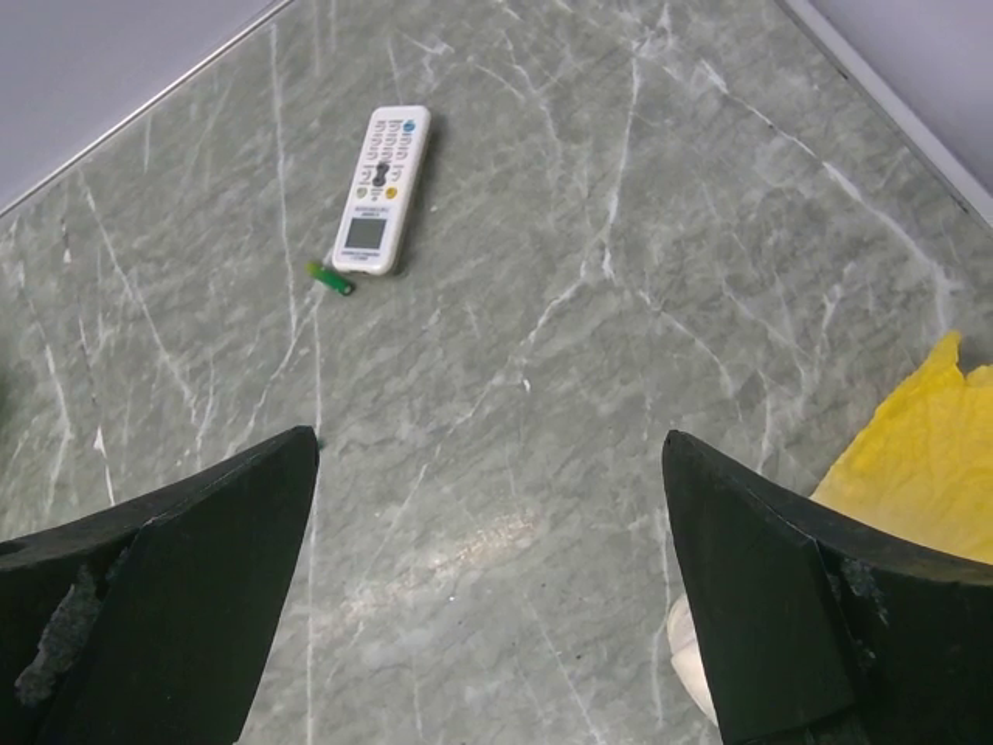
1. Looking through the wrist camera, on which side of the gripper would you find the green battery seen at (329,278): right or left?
left
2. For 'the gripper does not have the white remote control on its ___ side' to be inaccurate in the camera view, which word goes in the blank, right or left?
left
